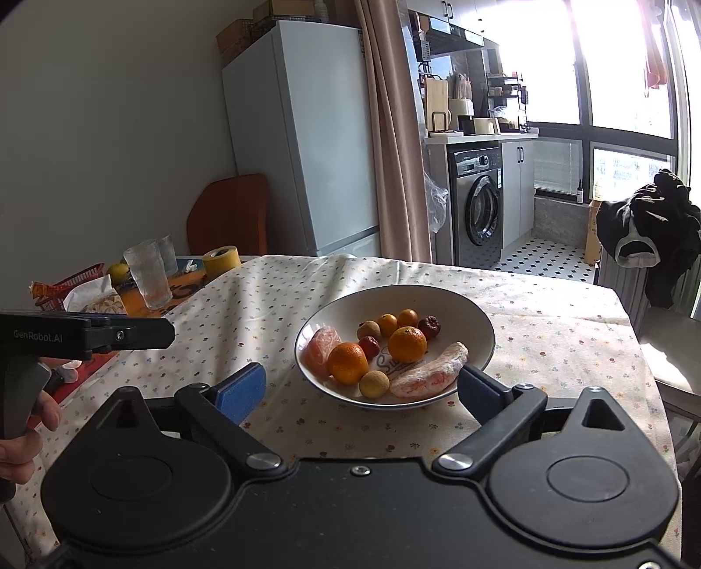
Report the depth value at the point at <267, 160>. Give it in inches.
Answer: 46.0 inches
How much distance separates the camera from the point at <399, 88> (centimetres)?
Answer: 114.7 centimetres
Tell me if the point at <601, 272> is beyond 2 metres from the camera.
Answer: no
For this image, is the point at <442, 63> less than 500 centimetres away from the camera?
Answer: yes
